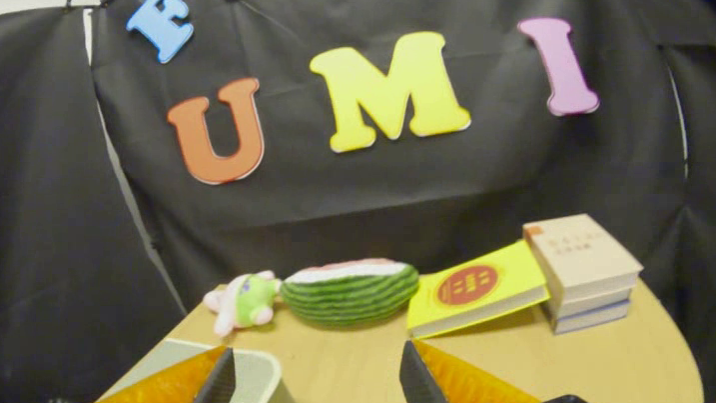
1. What is the longest dimension of the striped green watermelon-slice cushion at (350,290)?
It measures roughly 28.3cm.
2. Could you estimate how far the red round emblem at (471,289) is from the camera?
I'd estimate 54.9cm.
3. So how far is the striped green watermelon-slice cushion at (350,290) from the red round emblem at (471,289)?
About 23.6cm.
